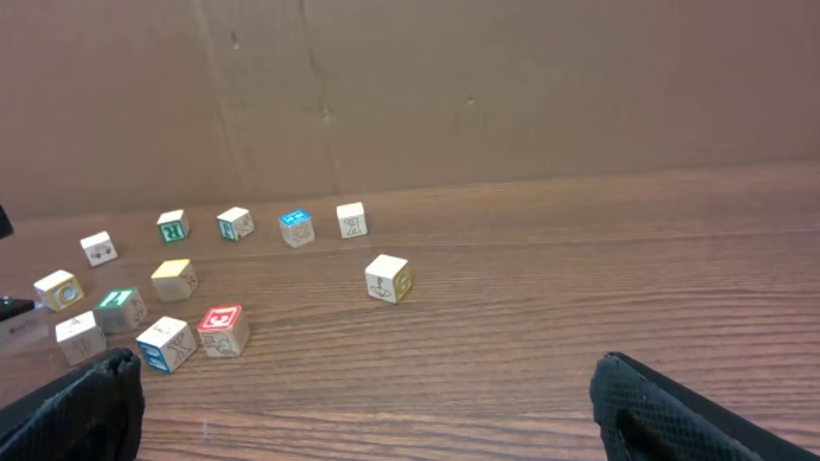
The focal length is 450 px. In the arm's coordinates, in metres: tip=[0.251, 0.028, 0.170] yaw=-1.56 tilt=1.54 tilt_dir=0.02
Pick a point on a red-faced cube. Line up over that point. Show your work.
Red-faced cube: at (224, 326)
Spot straight below the gripper: below the image
Offset right in the image: about -0.150 m
Offset up in the image: about 0.214 m
Image right, in the arm's axes = (cos(yaw), sin(yaw)) = (cos(-1.56), sin(-1.56)) = (0.011, -1.000)
Image up, in the arm's axes = (-sin(yaw), cos(yaw)) = (1.000, 0.011)
Move = offset right * image right + offset up * image up = -0.150 * (0.011, -1.000) + 0.214 * (1.000, 0.011) = (0.212, 0.152) m
Target = tip + move = (0.251, 0.028) + (0.212, 0.152) = (0.463, 0.180) m
Distance to move = sqrt(0.212^2 + 0.152^2) = 0.261 m
Already lined up (within 0.02 m)? 0.261 >= 0.02, so no
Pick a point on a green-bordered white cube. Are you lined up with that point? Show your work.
Green-bordered white cube: at (120, 312)
Spot straight below the gripper: below the image
Offset right in the image: about -0.268 m
Offset up in the image: about 0.259 m
Image right, in the arm's axes = (cos(yaw), sin(yaw)) = (cos(-1.56), sin(-1.56)) = (0.011, -1.000)
Image up, in the arm's axes = (-sin(yaw), cos(yaw)) = (1.000, 0.011)
Move = offset right * image right + offset up * image up = -0.268 * (0.011, -1.000) + 0.259 * (1.000, 0.011) = (0.256, 0.271) m
Target = tip + move = (0.251, 0.028) + (0.256, 0.271) = (0.507, 0.299) m
Distance to move = sqrt(0.256^2 + 0.271^2) = 0.373 m
Lined up (within 0.02 m)? 0.373 >= 0.02, so no
